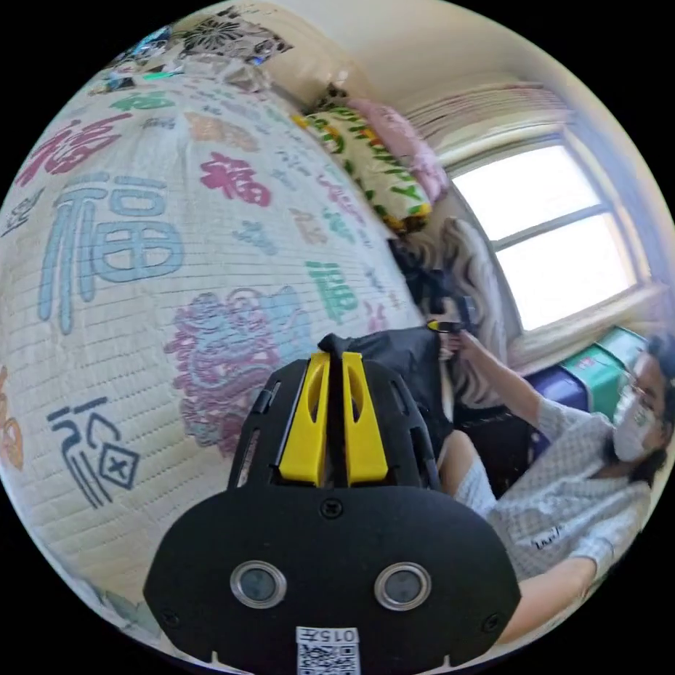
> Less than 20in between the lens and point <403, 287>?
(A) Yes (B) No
(B) No
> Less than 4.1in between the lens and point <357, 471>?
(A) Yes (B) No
(A) Yes
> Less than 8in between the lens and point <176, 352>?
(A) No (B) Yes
(B) Yes
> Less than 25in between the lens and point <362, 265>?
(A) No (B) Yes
(B) Yes
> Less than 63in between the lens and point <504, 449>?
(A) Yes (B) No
(A) Yes
